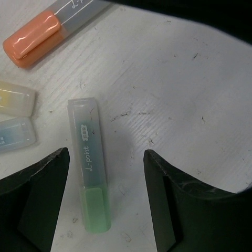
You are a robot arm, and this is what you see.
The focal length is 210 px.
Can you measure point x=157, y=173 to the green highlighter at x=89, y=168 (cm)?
8.3
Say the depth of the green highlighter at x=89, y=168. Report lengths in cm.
16.8
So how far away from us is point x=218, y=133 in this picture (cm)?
19.5
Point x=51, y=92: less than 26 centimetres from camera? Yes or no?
yes
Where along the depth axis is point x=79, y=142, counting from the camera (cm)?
16.3
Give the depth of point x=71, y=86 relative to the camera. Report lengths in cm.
16.7
